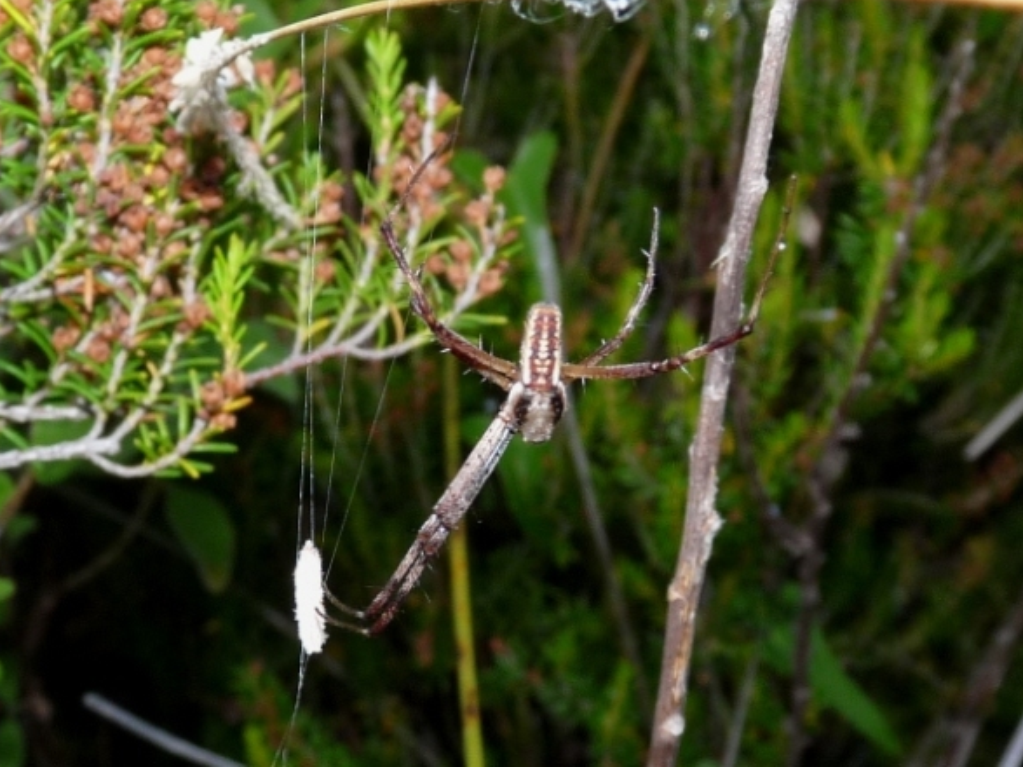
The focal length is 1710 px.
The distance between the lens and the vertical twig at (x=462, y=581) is 0.19 m.
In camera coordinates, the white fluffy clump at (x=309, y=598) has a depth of 0.14 m.
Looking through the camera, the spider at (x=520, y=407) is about 0.15 m away.
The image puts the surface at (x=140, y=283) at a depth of 0.13 m.
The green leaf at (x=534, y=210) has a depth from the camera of 0.19 m.
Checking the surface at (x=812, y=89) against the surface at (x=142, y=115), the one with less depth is the surface at (x=142, y=115).
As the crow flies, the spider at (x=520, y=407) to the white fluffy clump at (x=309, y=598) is 0.03 m.
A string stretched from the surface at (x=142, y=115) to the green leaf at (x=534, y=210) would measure 0.06 m.
